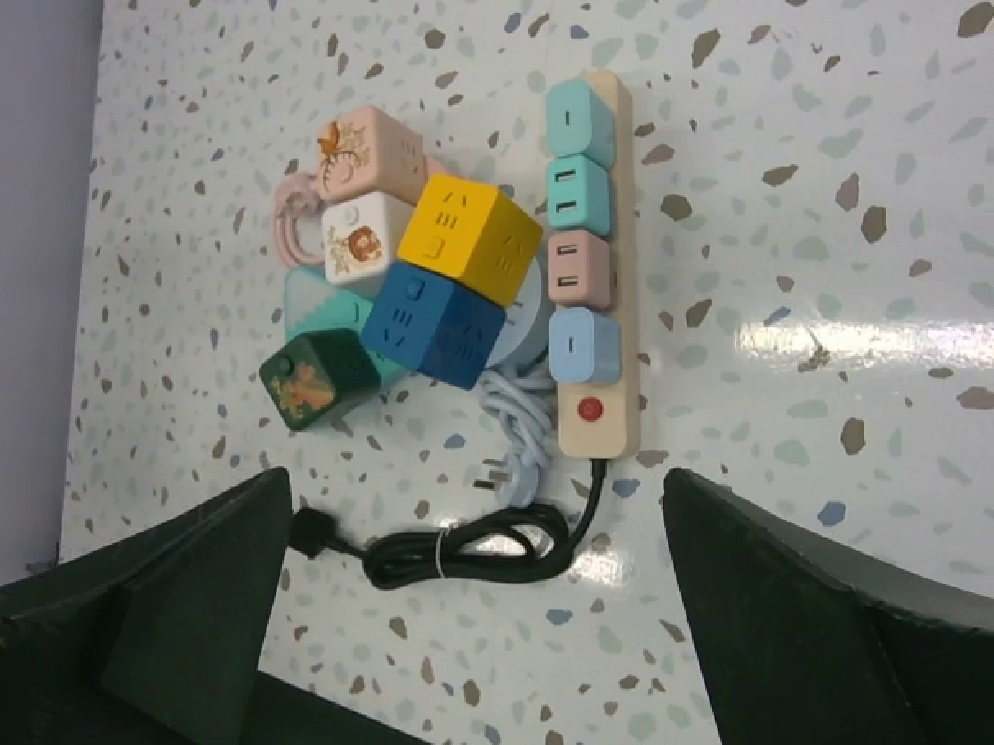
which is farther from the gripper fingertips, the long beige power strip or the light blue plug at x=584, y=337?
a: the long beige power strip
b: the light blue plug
a: the long beige power strip

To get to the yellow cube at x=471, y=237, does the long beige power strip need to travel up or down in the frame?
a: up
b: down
a: up

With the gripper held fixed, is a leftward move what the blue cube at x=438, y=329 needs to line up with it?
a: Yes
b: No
b: No

